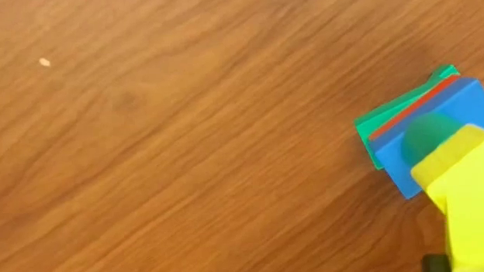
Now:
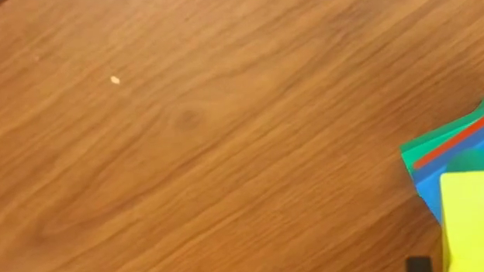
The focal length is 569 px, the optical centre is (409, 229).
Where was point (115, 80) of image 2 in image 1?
[44, 62]
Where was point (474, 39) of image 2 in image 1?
[421, 12]
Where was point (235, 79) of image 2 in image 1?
[176, 58]
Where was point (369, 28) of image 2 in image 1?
[315, 2]
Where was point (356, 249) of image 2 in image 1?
[313, 230]
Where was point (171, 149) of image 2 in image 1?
[111, 134]
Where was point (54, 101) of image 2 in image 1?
out of view
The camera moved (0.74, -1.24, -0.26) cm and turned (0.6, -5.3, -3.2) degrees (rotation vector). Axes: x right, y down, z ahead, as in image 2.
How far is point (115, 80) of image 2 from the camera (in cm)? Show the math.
Same point in image 1: (44, 62)
Lens distortion: small
Corrected for the turn = (44, 62) rotated by (-0.6, 5.3, 3.2) degrees = (124, 59)
Shift in y = 59 - 80 = -21 px
Pixels from centre = 59 - 229 = -170 px
Depth = (focal length * move down - pixels from centre * move ahead) / shift = (569 * (-1.24) - (-170) * (-0.26)) / (-21) = (-705.56 - 44.2) / (-21) = -749.76 / (-21) = 35.7 cm
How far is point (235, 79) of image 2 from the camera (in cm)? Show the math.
Same point in image 1: (176, 58)
Lens distortion: small
Corrected for the turn = (176, 58) rotated by (-0.6, 5.3, 3.2) degrees = (245, 59)
Shift in y = 59 - 79 = -20 px
Pixels from centre = 59 - 229 = -170 px
Depth = (focal length * move down - pixels from centre * move ahead) / shift = (569 * (-1.24) - (-170) * (-0.26)) / (-20) = (-705.56 - 44.2) / (-20) = -749.76 / (-20) = 37.5 cm
